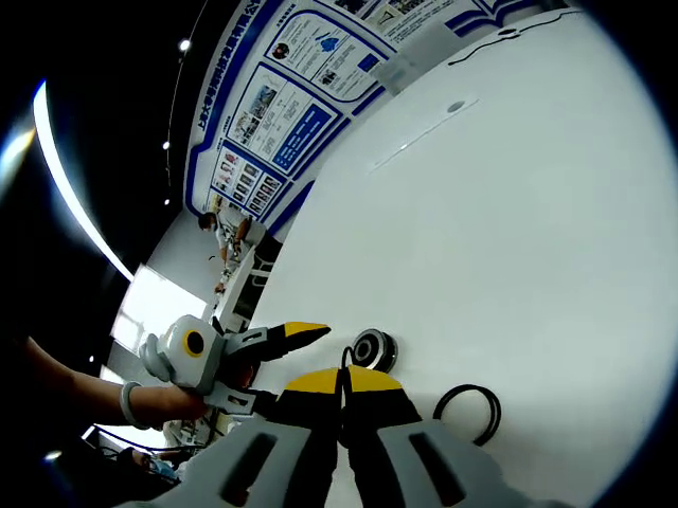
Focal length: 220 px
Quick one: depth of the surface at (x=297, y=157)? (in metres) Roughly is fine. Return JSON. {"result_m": 2.46}
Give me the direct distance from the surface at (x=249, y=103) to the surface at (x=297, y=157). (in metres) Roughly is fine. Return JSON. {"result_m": 0.91}
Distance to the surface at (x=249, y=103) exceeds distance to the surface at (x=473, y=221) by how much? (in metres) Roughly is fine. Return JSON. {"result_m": 1.68}
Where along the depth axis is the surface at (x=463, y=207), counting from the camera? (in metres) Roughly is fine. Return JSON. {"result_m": 0.20}
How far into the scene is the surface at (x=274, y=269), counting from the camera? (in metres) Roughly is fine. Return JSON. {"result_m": 0.71}
